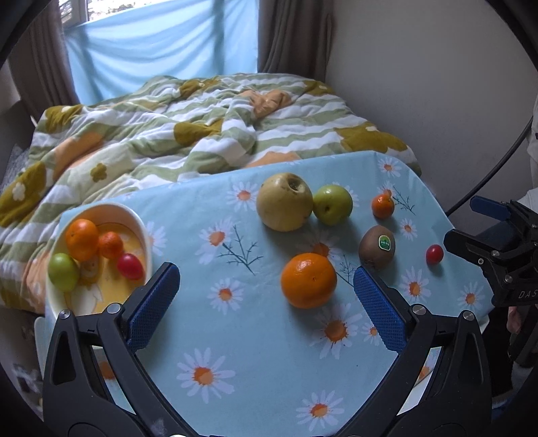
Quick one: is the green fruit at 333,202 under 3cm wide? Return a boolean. False
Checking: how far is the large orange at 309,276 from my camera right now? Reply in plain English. The range from the camera to the large orange at 309,276 is 18.4cm.
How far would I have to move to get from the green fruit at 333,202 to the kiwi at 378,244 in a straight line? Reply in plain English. The real-world distance between the green fruit at 333,202 and the kiwi at 378,244 is approximately 7.7cm.
